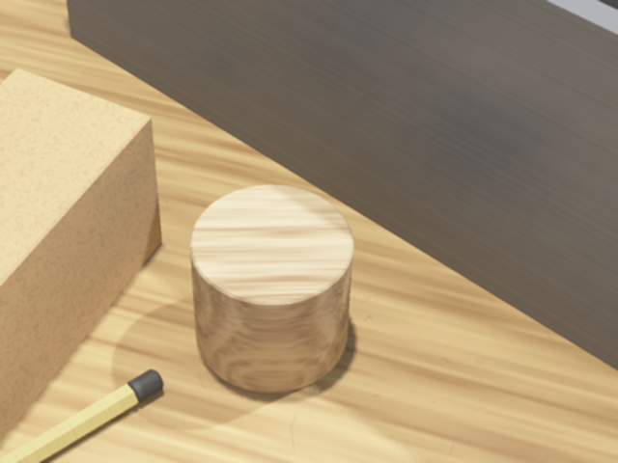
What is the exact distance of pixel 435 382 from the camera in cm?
40.4

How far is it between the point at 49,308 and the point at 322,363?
3.33 inches

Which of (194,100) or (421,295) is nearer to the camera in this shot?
(421,295)

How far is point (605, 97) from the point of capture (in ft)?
1.14

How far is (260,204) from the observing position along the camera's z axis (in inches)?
15.56

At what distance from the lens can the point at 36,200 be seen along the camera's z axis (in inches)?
14.72

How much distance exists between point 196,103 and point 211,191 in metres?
0.04

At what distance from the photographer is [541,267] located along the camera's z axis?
40.5 centimetres

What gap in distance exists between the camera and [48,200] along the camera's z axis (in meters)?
0.37

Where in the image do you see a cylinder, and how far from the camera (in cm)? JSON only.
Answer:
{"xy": [271, 286], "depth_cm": 37.2}

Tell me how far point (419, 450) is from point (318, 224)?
0.07 metres

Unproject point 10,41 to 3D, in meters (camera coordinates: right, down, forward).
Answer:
(-0.120, -0.076, 0.516)

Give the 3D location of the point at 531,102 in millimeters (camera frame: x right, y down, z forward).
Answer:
(64, -37, 368)

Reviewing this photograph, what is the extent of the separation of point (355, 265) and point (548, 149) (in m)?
0.09

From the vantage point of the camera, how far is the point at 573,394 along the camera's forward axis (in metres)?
0.40

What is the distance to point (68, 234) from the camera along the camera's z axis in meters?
0.38

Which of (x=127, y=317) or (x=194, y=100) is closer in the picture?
(x=127, y=317)

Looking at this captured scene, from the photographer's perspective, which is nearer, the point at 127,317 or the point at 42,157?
the point at 42,157
